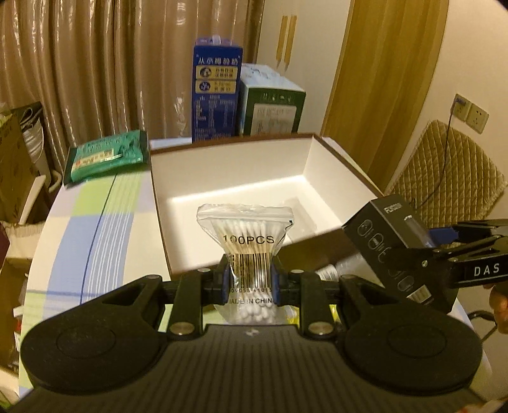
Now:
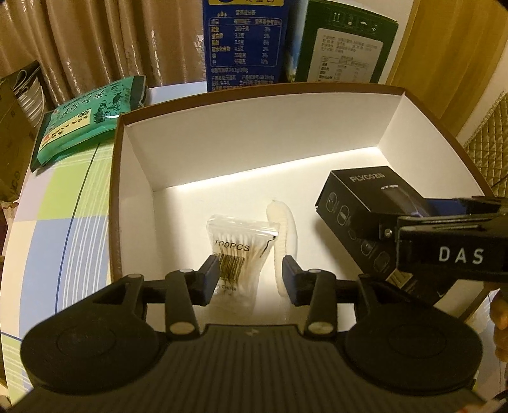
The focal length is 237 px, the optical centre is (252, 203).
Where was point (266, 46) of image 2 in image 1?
[226, 116]
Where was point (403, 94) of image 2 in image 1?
[313, 137]
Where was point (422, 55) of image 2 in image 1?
[347, 106]
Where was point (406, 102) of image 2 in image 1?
[315, 143]
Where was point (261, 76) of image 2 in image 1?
[223, 133]
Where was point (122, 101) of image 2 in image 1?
[135, 146]
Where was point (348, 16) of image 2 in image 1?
[272, 94]
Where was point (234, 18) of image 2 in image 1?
[209, 100]
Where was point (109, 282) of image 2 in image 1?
[129, 248]
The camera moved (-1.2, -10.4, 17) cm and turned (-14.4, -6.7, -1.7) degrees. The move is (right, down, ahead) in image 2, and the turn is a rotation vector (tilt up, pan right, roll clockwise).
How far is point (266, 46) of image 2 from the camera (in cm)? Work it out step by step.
In image 1: (226, 116)
Lens distortion: too large to triangulate
Depth by eye ≈ 21.8 cm
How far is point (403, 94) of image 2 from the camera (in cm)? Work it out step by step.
In image 1: (313, 137)
Lens distortion: too large to triangulate
Depth by eye ≈ 23.7 cm
